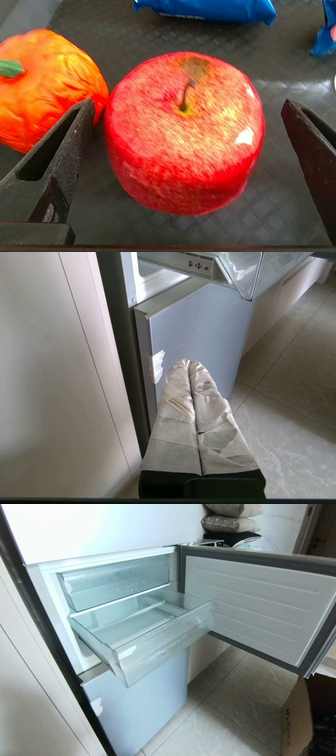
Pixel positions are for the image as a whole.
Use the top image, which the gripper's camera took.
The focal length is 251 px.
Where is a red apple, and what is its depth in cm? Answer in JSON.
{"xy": [183, 132], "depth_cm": 10.1}
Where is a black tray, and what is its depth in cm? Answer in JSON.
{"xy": [268, 70], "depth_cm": 20.3}
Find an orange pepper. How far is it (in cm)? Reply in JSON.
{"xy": [33, 89], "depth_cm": 14.0}
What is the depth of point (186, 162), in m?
0.096
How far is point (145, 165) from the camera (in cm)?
10.0
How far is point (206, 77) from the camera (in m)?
0.112
